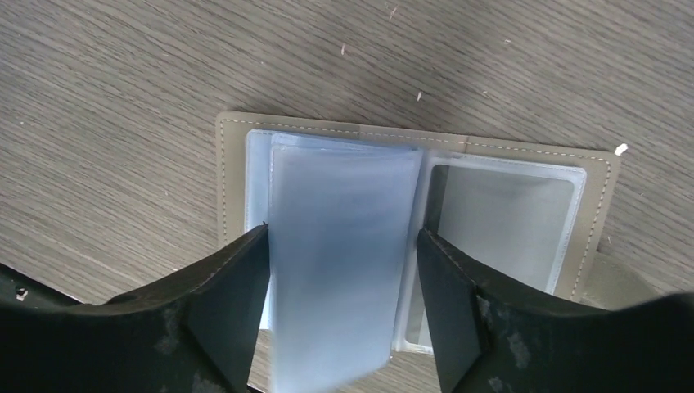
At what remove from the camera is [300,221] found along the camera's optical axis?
13.0 cm

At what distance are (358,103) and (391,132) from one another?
0.70 inches

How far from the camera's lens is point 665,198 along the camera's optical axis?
5.49 inches

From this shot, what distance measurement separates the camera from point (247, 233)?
0.137 metres

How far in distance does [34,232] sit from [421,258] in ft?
0.633

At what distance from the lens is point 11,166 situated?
169 mm

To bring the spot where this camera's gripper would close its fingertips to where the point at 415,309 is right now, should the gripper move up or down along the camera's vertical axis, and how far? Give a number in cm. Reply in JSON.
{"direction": "down", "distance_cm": 3.4}

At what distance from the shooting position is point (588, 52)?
12.8 cm

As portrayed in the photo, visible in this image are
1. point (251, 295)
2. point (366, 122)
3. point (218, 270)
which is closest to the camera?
point (218, 270)

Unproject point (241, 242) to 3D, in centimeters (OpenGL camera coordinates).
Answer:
(-3.8, -1.6, -12.5)

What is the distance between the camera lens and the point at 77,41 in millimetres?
148

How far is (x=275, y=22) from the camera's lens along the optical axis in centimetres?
13.7

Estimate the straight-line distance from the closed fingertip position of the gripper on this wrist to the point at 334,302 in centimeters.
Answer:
2.6

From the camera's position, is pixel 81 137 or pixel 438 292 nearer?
pixel 438 292

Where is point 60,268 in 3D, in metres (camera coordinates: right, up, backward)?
(-0.151, -0.037, -0.183)

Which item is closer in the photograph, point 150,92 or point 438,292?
point 438,292

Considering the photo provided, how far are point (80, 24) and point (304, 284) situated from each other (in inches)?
5.58

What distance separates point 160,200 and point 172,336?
114mm

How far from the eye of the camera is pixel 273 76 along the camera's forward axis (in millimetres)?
143

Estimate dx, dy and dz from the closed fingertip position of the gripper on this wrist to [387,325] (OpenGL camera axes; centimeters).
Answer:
(2.0, -3.8, -0.3)

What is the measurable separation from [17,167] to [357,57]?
6.71 inches

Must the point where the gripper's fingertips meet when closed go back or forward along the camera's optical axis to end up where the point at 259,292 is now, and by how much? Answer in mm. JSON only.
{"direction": "back", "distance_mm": 18}

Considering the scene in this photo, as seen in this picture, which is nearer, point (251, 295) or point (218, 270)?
point (218, 270)

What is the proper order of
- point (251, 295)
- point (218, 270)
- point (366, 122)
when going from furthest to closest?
point (366, 122), point (251, 295), point (218, 270)

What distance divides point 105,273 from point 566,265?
22.1 centimetres

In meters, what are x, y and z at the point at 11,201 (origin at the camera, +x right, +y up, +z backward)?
(-0.168, -0.002, -0.175)

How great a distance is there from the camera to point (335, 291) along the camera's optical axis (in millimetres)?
140
